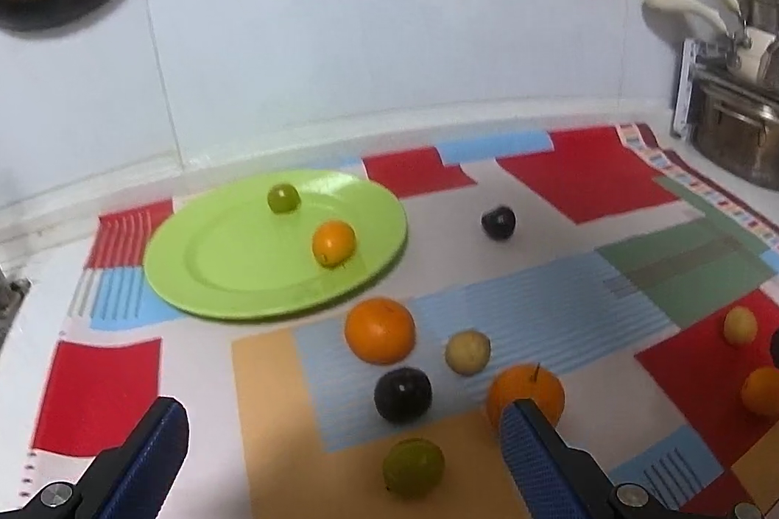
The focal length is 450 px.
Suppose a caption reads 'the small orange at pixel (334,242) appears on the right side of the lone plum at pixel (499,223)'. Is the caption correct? no
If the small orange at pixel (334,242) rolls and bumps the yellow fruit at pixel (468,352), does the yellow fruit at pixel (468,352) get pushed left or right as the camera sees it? right
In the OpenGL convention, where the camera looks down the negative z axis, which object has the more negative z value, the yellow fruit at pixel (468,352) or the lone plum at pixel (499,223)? the lone plum
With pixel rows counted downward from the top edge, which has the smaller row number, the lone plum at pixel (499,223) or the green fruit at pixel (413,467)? the lone plum
